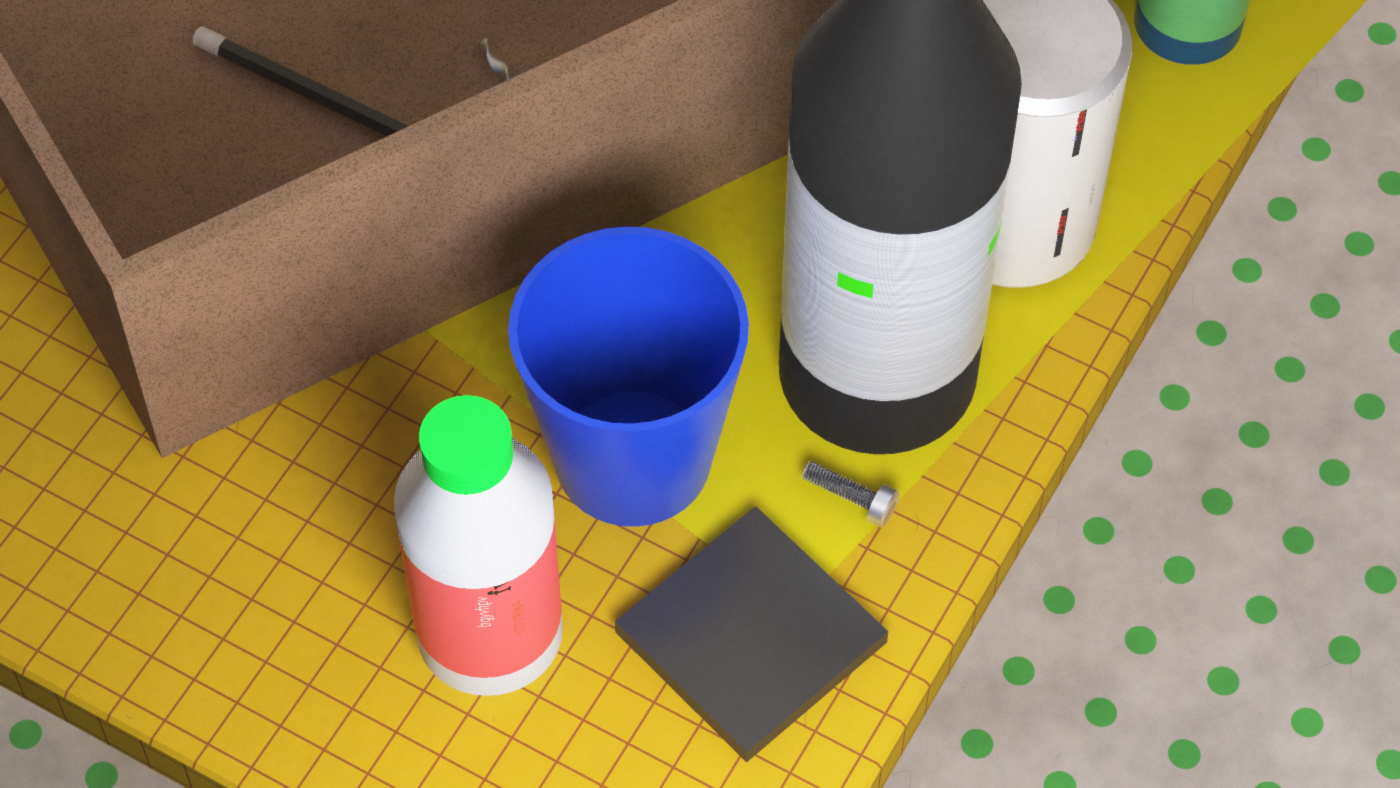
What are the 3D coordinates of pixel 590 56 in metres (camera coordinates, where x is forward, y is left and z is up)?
(1.128, 0.039, 0.121)

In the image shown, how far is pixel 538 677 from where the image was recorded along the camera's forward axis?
3.729 ft

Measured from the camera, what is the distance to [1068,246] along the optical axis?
1.201 meters

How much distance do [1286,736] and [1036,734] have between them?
0.152 meters

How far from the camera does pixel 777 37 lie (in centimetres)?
118.1

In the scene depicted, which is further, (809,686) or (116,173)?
(116,173)

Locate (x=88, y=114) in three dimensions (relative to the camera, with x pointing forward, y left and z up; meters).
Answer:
(1.258, 0.244, 0.112)

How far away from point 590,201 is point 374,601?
175mm

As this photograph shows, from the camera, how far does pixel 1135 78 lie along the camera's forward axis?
127.2 cm

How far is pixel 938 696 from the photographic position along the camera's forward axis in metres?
1.928

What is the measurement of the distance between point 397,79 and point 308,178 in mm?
174

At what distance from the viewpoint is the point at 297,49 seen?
4.182 feet

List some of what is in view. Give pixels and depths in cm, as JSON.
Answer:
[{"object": "bolt", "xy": [855, 492], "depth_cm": 116.3}, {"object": "bottle", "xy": [479, 550], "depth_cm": 104.4}]

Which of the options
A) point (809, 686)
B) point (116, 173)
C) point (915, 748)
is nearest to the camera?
point (809, 686)

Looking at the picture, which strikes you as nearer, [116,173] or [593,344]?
[593,344]

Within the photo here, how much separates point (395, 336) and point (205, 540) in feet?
0.354

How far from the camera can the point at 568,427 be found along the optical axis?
1093 mm

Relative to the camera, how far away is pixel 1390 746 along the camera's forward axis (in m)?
1.912
